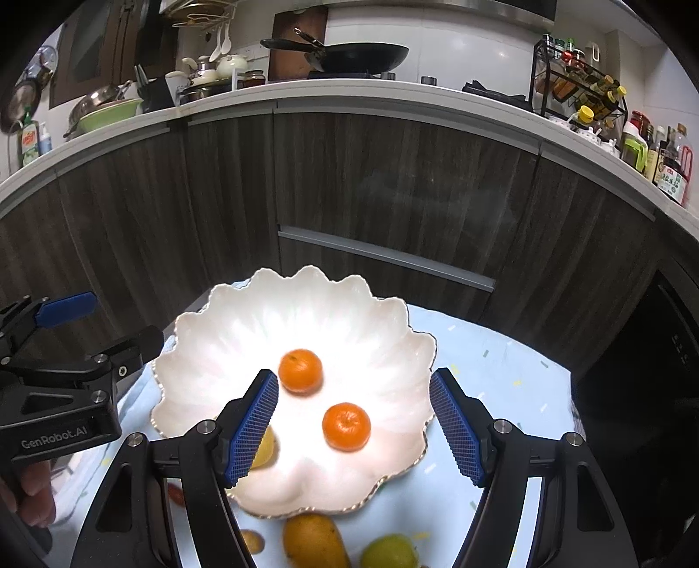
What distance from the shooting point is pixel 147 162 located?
0.53m

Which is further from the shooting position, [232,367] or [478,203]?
[478,203]

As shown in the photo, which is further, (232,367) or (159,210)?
(159,210)

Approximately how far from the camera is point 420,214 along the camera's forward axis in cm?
55.2

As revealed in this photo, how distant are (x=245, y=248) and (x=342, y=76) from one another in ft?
2.01

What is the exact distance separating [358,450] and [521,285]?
53.8 cm

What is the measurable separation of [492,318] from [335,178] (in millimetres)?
522

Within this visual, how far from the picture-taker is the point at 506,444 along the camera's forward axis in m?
0.06

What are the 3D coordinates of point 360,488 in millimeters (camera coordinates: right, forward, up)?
(5, 169, -142)

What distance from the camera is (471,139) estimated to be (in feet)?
1.35

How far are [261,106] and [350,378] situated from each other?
633mm

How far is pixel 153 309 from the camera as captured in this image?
0.74 metres

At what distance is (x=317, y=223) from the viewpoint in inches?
25.88

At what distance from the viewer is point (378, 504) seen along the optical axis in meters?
0.19

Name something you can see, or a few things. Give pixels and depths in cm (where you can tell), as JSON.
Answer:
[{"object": "green fruit", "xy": [388, 553]}, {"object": "orange-yellow mango", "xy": [313, 542]}, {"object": "dark oven", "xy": [655, 372]}, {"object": "mandarins", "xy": [300, 370], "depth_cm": 25.8}, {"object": "white scalloped bowl", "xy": [227, 332], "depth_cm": 30.0}]

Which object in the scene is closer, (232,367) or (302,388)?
(302,388)

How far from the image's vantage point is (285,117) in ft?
1.65

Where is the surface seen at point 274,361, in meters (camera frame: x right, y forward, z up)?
(-0.095, 0.306, -0.072)
